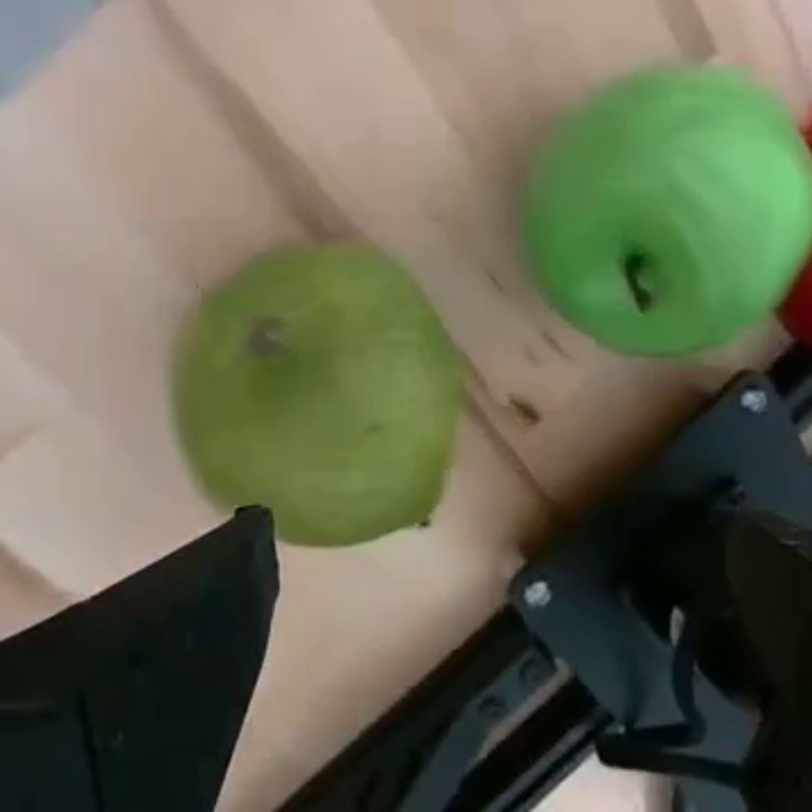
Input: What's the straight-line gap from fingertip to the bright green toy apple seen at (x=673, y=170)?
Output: 117 millimeters
